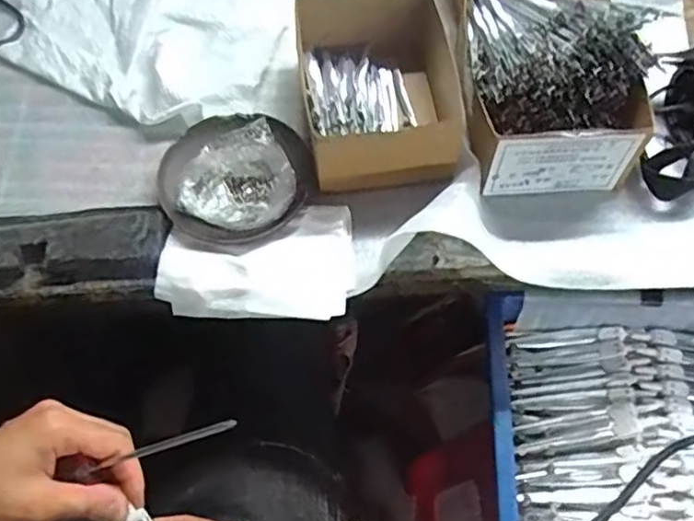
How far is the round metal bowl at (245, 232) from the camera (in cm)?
49.7
